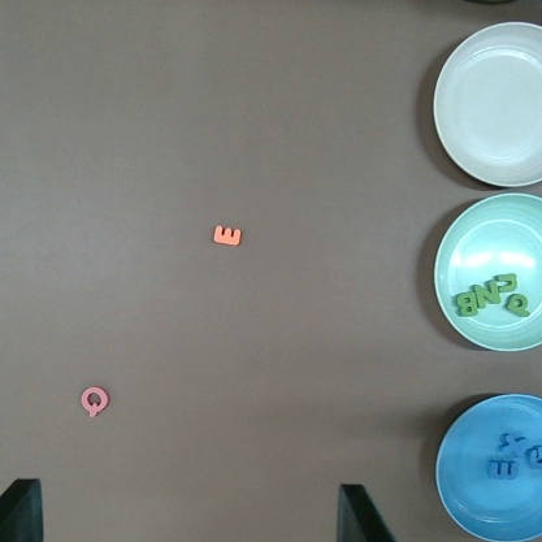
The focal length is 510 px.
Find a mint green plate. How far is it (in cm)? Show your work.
Position in the image: (511, 233)
Endpoints: (511, 194), (511, 350)
Span in the image = 350 - 194 = 156 px
Real span ≈ 19.6 cm
Depth = focal length × real span / span in the image = 510 × 19.6 / 156 = 64.1 cm
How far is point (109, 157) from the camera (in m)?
0.629
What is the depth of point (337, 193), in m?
0.640
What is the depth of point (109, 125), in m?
0.626
